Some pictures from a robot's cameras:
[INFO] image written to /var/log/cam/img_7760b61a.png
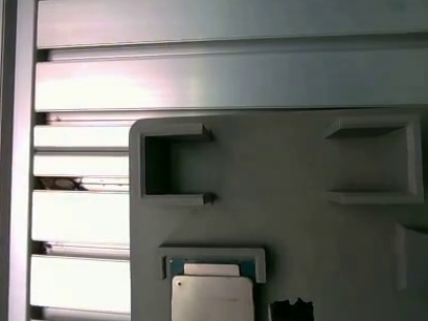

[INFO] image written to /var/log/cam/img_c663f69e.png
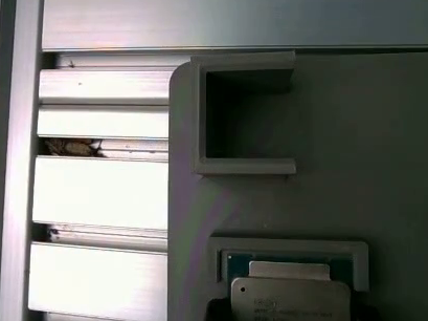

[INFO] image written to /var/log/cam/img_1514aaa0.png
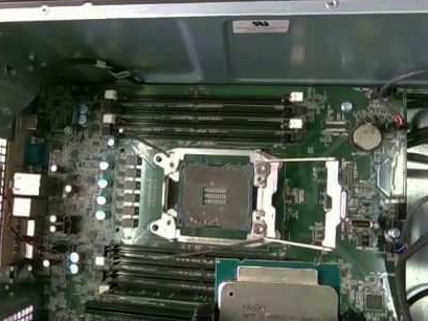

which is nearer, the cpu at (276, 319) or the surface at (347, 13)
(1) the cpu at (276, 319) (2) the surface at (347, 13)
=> (1)
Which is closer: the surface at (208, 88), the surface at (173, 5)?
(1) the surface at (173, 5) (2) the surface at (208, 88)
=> (1)
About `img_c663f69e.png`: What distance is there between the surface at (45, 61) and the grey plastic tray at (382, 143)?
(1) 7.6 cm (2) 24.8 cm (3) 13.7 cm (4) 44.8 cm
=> (3)
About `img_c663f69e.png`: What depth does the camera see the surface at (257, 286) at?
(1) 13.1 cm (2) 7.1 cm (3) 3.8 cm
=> (1)
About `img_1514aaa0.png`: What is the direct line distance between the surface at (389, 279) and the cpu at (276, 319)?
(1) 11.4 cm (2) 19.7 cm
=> (2)
